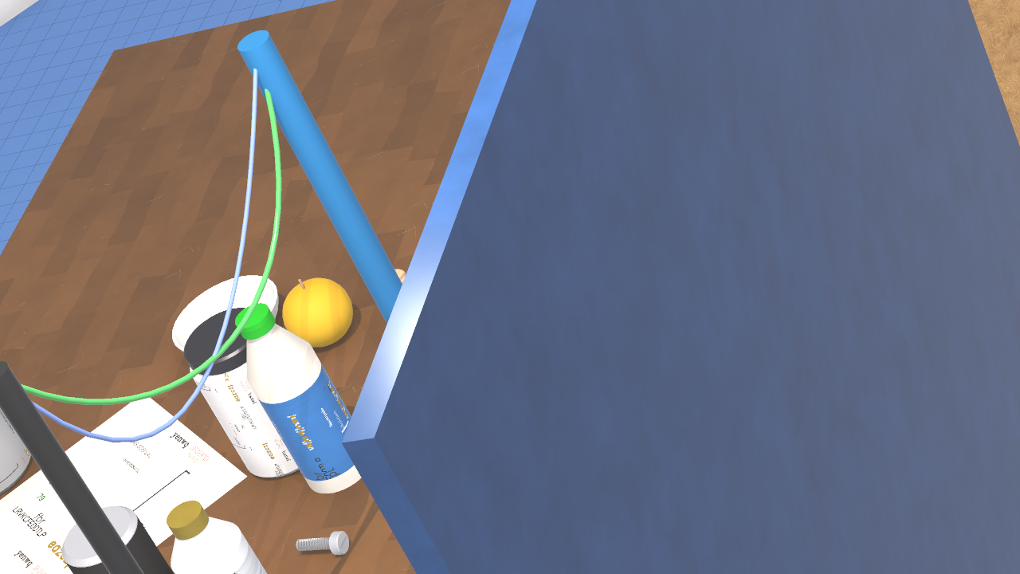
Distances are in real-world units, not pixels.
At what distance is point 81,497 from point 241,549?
0.314 m

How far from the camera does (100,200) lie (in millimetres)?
2846

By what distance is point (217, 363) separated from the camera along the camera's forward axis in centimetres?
227.2

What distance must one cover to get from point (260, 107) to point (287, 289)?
354 millimetres

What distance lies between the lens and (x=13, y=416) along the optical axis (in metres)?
1.805

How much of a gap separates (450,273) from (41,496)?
0.966 m

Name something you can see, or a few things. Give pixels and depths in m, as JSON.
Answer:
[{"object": "bolt", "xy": [331, 543], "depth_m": 2.221}]

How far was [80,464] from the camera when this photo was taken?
248.1cm

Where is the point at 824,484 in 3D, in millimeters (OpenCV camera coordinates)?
(246, 154, 2159)

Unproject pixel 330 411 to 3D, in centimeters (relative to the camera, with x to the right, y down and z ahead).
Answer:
(-14.8, 10.2, 226.5)

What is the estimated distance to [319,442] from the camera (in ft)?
7.442

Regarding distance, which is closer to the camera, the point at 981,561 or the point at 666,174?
the point at 666,174

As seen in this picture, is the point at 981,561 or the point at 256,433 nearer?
the point at 256,433

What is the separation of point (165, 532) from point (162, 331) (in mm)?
305

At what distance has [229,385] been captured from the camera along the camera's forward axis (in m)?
2.281

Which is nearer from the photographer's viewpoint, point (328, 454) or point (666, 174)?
point (666, 174)

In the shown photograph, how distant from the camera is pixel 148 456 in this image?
2.449m

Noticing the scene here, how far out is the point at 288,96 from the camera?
6.688 ft
